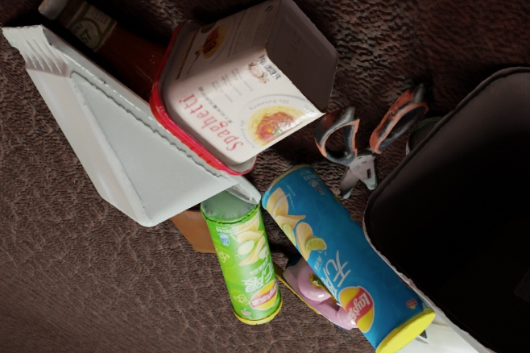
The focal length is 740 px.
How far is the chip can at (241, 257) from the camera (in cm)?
95.3
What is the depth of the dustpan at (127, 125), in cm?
75.8
